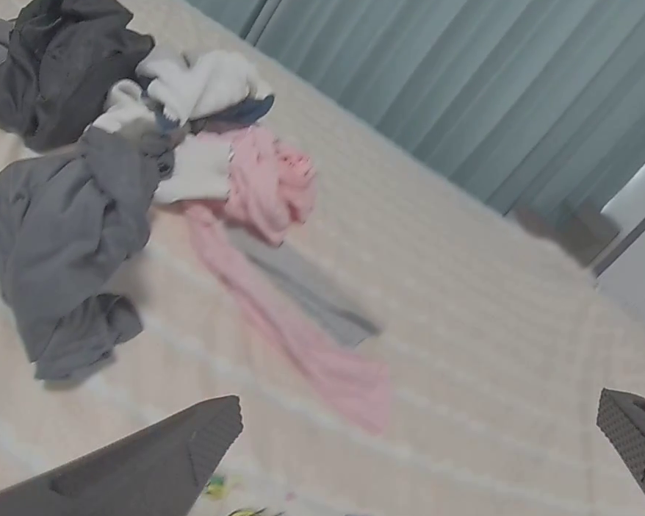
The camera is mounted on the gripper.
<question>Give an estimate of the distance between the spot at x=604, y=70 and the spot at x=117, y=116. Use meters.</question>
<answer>1.671</answer>
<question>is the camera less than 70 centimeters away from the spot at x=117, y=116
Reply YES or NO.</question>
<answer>YES</answer>
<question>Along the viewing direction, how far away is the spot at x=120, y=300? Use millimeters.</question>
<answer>320</answer>
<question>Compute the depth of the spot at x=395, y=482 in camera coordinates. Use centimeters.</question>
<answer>33.4</answer>
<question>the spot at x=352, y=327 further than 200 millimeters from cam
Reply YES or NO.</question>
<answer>YES</answer>
